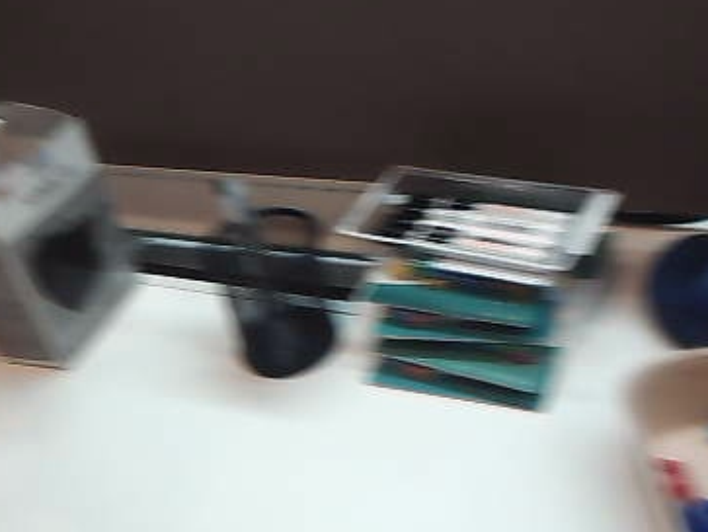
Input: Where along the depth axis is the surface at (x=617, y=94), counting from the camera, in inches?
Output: 25.7 in, roughly.
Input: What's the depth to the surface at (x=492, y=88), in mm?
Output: 689 mm.
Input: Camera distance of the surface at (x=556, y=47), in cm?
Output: Approximately 64.8 cm.
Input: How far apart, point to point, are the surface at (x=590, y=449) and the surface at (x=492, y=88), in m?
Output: Around 0.283 m, point to point.
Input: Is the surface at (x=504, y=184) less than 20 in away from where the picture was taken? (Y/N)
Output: N.
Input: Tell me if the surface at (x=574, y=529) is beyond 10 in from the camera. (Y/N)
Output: Y.
